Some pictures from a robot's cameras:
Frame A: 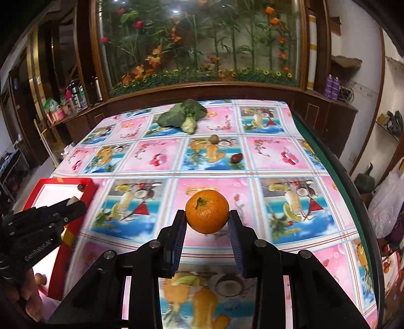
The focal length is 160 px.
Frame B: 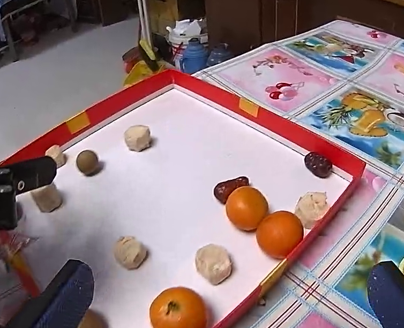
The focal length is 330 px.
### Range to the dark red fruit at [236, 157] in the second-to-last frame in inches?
11.9 in

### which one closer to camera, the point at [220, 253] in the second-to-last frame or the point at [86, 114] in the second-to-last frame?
the point at [220, 253] in the second-to-last frame

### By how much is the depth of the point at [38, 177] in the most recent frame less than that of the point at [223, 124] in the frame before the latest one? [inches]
9.9 in

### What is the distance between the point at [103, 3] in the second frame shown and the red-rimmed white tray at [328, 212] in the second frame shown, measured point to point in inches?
147.5 in

